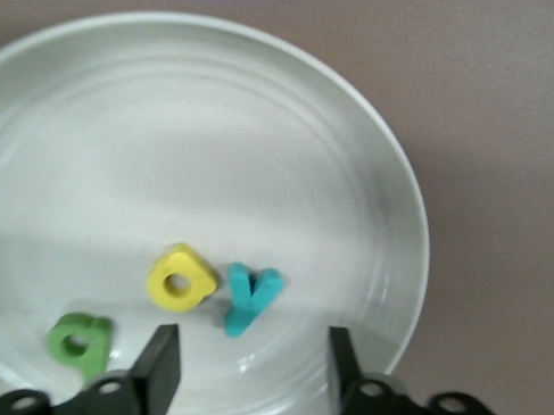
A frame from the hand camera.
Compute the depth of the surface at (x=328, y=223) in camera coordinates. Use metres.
approximately 0.188 m
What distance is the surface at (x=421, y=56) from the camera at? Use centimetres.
approximately 17.2 cm
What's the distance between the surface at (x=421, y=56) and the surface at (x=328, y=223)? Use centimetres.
approximately 7.8 cm
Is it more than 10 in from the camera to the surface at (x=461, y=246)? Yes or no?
no
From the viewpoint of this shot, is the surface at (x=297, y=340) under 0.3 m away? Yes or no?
yes
